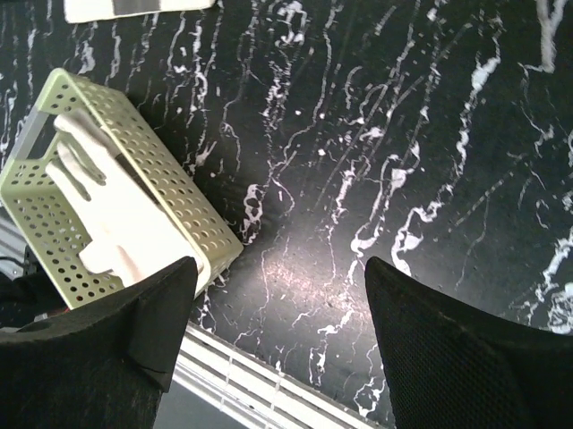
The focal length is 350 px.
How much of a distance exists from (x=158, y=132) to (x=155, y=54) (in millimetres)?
94

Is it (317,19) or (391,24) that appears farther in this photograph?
(317,19)

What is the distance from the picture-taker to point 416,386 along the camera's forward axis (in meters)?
0.09

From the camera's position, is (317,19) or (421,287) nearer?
(421,287)

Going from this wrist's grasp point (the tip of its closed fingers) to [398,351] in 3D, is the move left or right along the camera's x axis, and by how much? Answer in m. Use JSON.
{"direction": "right", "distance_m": 0.037}

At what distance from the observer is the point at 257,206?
0.40 meters

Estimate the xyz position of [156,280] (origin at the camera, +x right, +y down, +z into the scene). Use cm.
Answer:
(-4.1, 2.0, 11.1)

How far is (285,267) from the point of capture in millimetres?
392

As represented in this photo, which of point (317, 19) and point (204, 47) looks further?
point (204, 47)

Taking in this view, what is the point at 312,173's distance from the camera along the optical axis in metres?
0.37

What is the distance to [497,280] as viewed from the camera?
308 millimetres

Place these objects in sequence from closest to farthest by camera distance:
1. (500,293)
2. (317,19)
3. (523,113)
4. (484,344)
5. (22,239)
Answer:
(484,344)
(523,113)
(500,293)
(317,19)
(22,239)

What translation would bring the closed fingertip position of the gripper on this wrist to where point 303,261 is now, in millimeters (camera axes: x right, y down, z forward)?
(21, 27, 233)

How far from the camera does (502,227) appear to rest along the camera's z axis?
302mm

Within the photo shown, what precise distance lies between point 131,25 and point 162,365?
46.8 cm

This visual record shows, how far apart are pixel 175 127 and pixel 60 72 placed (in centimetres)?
13.1

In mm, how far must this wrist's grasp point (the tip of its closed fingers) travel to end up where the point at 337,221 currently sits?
219

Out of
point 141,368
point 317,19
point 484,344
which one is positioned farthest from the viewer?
point 317,19

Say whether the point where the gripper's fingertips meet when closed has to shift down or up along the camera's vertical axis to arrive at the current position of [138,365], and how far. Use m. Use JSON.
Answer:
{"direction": "down", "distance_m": 0.019}

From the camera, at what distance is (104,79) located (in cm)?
46.8

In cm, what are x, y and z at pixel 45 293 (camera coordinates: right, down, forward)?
(-34.1, 10.6, 49.0)

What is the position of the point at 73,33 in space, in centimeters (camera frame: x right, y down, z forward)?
(-29.5, -25.7, 48.1)

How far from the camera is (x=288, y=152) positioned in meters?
0.37

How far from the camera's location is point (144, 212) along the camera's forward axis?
1.255ft

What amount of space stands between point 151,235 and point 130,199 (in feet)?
0.15

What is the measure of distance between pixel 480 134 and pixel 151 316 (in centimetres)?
30.4

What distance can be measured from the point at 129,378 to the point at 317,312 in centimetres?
31.3
